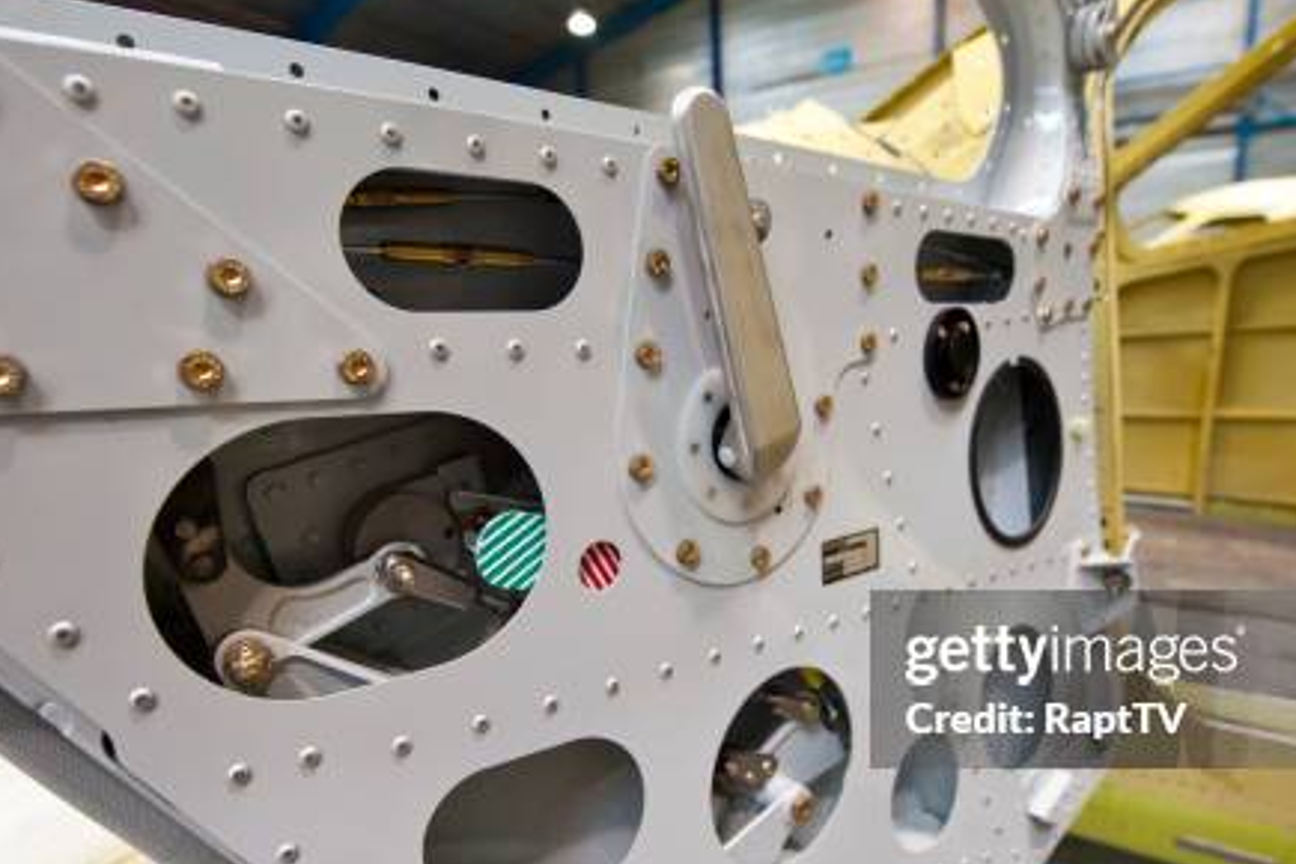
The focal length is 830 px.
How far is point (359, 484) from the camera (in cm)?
35.1
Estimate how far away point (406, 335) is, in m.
0.302
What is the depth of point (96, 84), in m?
0.268
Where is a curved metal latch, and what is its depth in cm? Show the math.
Position in the image: (737, 290)
Edge pixels: (698, 87), (773, 472)
Size in the image = sqrt((773 - 698)^2 + (472 - 87)^2) = 392 px
True size ≈ 16.0 cm
Distance = focal length * true size / size in the image = 830 * 16.0 / 392 = 33.9 cm
